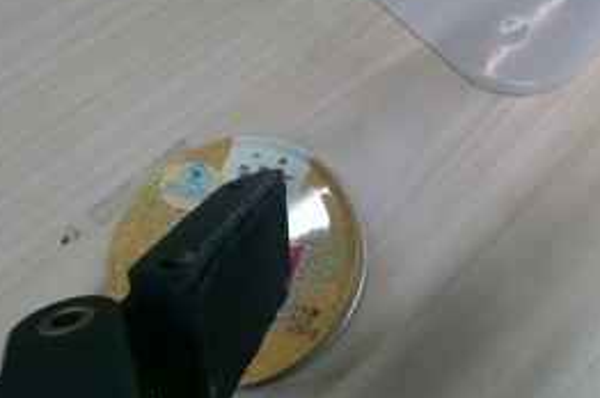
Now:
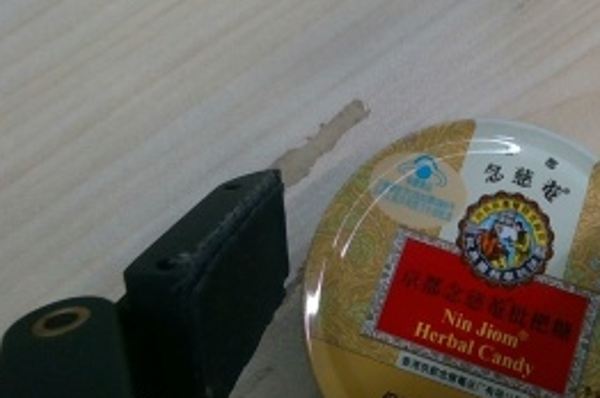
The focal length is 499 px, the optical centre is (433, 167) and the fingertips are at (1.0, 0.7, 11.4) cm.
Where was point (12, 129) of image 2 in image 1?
out of view
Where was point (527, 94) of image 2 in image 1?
[304, 125]
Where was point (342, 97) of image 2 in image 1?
[171, 138]
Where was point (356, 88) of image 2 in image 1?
[182, 131]
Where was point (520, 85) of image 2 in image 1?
[300, 119]
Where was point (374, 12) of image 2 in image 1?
[198, 78]
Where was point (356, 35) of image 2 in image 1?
[184, 95]
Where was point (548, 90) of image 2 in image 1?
[319, 121]
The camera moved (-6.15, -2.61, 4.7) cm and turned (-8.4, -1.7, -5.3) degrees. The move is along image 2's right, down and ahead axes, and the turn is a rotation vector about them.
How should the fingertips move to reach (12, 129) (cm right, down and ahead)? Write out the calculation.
In image 1: out of view, so can't triangulate
Depth ≈ 12.5 cm
Right of the camera ≈ -10.7 cm
Down from the camera ≈ -1.0 cm
Offset = (right, down, depth) - fingertips = (-10.7, -1.0, 12.5) - (1.0, 0.7, 11.4) = (-11.7, -1.7, 1.1) cm
Would the fingertips close on that exact spot? no
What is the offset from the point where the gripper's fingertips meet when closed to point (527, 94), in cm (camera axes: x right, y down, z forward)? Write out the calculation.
In image 1: (304, 125)
Lens distortion: small
With the camera's turn undone = (304, 125) rotated by (8.4, 1.7, 5.3) degrees = (325, 39)
Disparity in x = 325 - 527 = -202 px
Pixels from centre = 325 - 433 = -108 px
Depth = (focal length × move right - pixels from centre × move ahead) / disparity = (499 × (-6.15) - (-108) × 4.7) / (-202) = (-3068.85 - (-507.6)) / (-202) = -2561.25 / (-202) = 12.7 cm
Right of the camera = (x - centre x) × depth / focal length = (527 - 433) × 12.7 / 499 = 2.4 cm
Down from the camera = (y - centre y) × depth / focal length = (94 - 167) × 12.7 / 499 = -1.9 cm
Offset = (right, down, depth) - fingertips = (2.4, -1.9, 12.7) - (1.0, 0.7, 11.4) = (1.4, -2.6, 1.3) cm
Would the fingertips close on that exact spot? no
